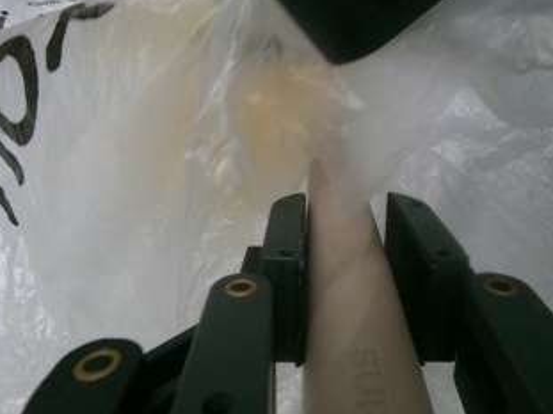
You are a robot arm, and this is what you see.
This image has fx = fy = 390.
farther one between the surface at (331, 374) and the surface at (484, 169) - the surface at (484, 169)
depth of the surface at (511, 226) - 6.4 in
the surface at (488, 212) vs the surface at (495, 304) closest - the surface at (495, 304)
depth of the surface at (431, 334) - 2.9 in
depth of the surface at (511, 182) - 6.5 in
